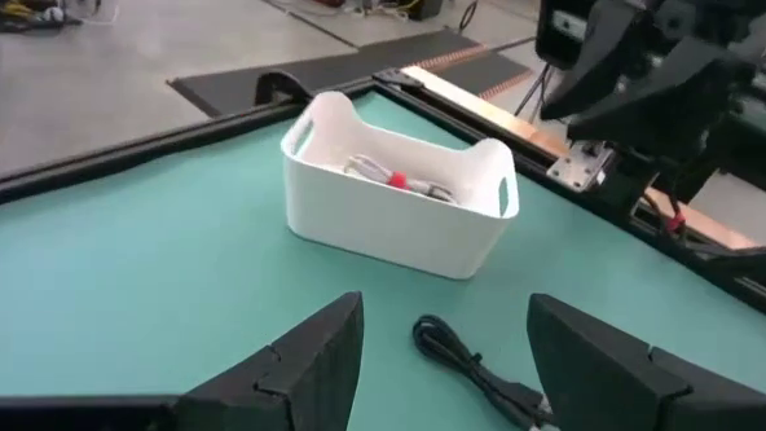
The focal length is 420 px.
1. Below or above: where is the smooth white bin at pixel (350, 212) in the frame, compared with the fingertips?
In the frame, the smooth white bin at pixel (350, 212) is above the fingertips.
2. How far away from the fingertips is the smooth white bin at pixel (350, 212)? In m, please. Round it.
0.24 m, roughly.
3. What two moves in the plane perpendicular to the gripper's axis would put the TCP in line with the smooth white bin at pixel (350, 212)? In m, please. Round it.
Shift 0.06 m left and 0.04 m down.
